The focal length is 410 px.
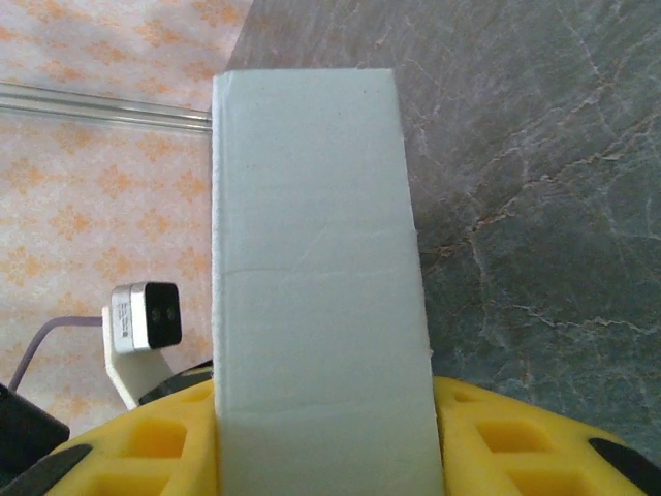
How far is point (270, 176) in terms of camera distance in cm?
8.2

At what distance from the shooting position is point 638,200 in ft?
0.368

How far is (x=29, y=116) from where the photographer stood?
2.087ft

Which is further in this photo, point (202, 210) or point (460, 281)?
point (202, 210)

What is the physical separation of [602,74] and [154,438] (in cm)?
15.0

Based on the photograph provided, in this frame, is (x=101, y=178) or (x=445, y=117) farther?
(x=101, y=178)

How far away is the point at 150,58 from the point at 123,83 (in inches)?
3.59

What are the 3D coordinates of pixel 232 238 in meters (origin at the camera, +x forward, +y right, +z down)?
(0.079, -0.020, -0.001)

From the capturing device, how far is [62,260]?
63.3cm

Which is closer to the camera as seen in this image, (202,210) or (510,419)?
(510,419)

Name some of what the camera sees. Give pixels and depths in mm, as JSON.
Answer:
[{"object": "box", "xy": [315, 238], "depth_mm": 80}]

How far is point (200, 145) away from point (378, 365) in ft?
2.479

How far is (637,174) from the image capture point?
112 mm

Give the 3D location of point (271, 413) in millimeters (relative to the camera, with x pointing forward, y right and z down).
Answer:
(72, -11, 30)

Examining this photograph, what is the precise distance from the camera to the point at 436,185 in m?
0.187

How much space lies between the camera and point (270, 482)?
2.74 inches

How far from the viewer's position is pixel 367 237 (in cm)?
8.0

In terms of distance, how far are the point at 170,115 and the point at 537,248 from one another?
718mm
